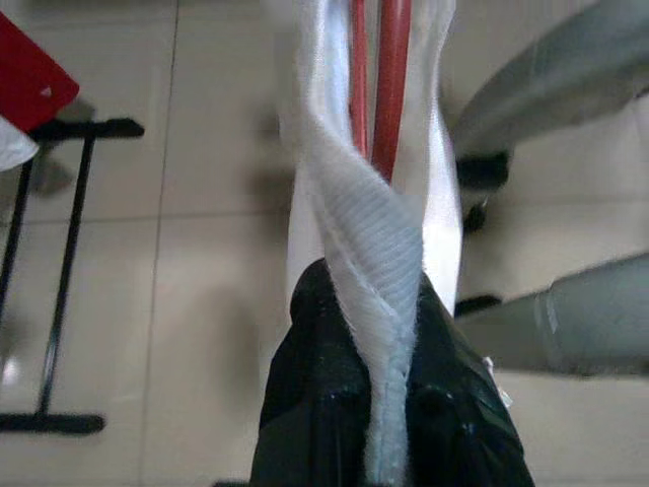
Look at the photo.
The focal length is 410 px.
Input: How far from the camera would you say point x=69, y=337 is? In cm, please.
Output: It's about 87.3 cm away.
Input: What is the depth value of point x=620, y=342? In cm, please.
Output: Somewhere near 29.7 cm.
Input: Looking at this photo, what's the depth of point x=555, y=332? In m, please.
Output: Maybe 0.355 m.
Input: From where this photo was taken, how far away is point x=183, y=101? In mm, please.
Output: Depth: 981 mm.
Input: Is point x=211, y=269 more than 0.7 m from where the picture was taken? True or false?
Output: True.
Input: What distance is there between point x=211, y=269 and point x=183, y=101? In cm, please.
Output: The distance is about 42.0 cm.
